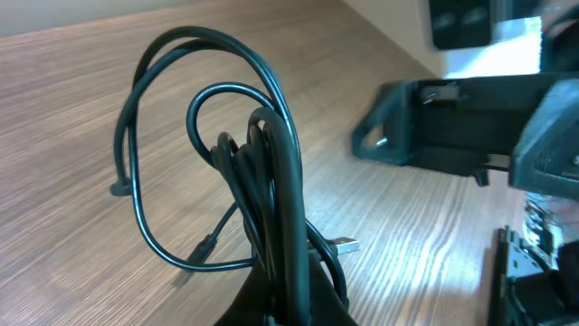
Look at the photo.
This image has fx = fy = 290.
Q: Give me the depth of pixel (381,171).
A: It's roughly 50.8 cm from the lens.
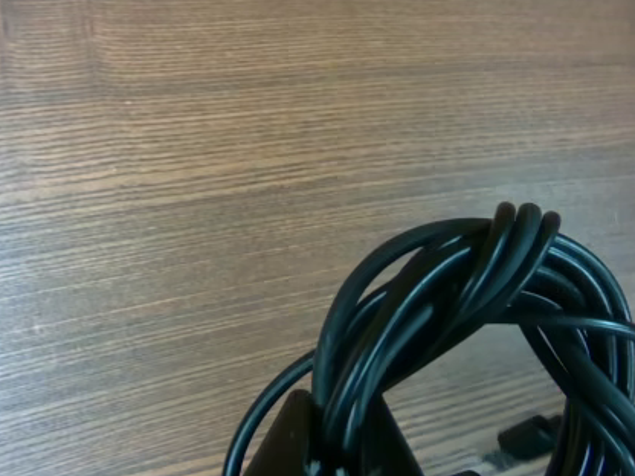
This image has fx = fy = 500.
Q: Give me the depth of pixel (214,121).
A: It's roughly 24.6 cm from the lens.
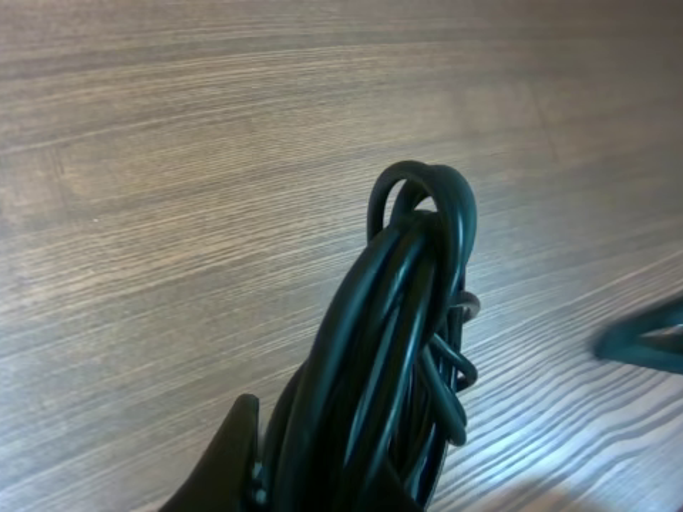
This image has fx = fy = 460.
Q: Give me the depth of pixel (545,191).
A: It's roughly 45.8 cm from the lens.
